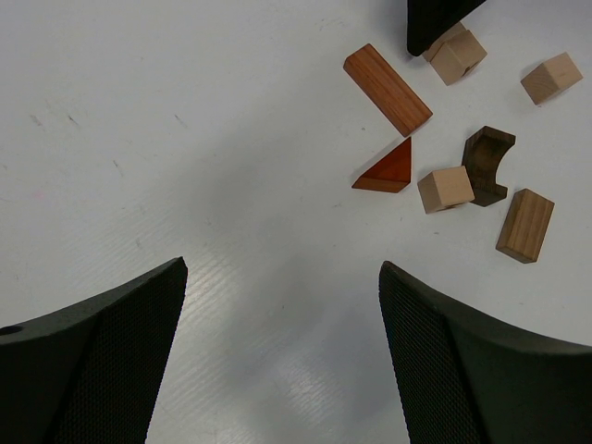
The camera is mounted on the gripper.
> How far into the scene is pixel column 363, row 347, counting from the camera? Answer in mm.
285 mm
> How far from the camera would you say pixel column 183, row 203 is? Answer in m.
0.293 m
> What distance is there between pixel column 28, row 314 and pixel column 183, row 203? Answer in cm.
13.8 cm
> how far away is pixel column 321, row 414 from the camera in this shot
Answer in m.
0.270 m
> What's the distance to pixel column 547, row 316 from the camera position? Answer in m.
0.307 m
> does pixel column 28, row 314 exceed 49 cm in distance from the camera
no
